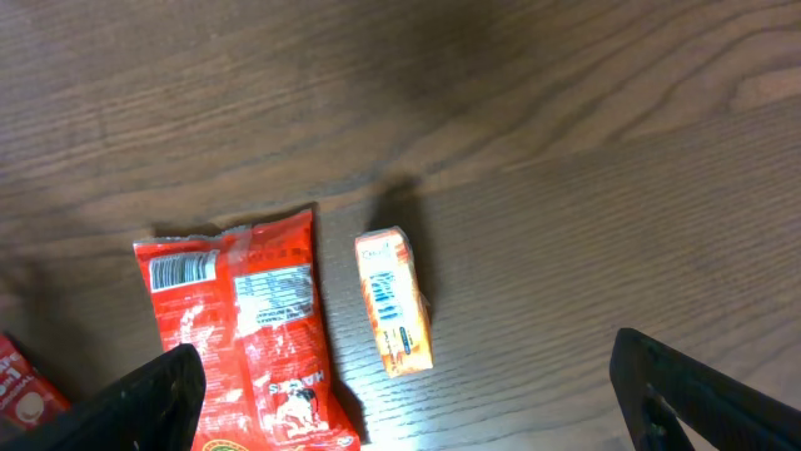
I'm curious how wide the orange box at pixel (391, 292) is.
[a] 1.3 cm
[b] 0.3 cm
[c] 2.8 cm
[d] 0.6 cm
[c]
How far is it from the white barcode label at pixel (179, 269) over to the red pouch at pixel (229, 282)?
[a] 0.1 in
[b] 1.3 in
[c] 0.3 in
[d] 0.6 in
[b]
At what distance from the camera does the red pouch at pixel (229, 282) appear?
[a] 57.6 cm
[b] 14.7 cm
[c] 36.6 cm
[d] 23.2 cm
[d]
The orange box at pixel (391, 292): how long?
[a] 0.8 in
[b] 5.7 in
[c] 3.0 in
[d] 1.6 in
[c]
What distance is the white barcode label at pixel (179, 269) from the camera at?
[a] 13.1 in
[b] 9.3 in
[b]
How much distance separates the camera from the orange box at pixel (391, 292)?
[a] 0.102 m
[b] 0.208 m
[b]
